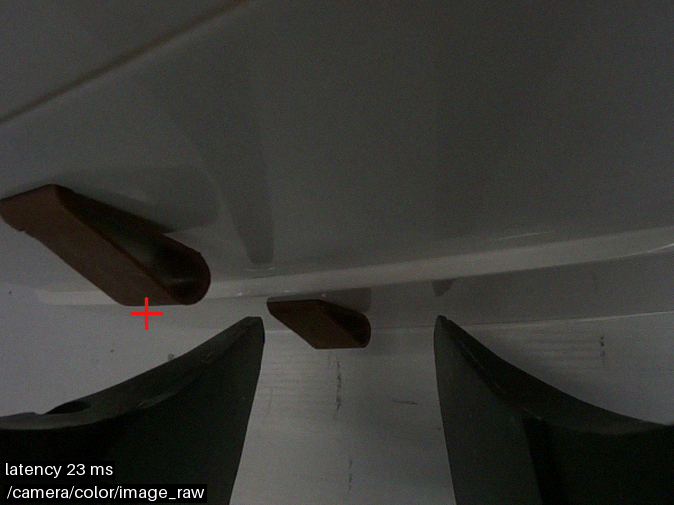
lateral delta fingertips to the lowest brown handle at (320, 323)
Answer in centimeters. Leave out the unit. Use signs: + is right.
-0.9
